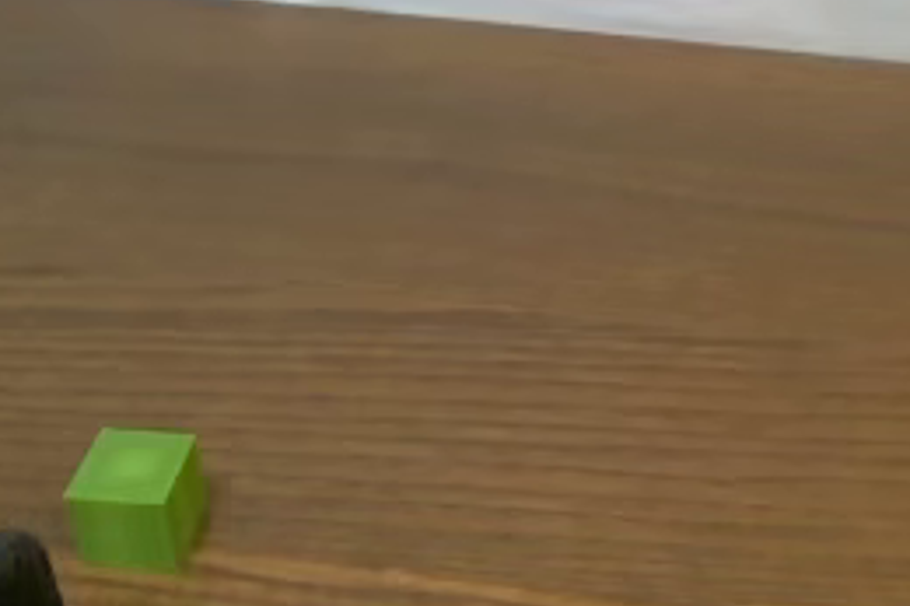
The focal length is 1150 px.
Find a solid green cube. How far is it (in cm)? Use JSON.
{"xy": [138, 495], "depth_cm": 29.6}
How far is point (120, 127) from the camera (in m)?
0.51
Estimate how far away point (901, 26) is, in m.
0.63
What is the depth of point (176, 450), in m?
0.31
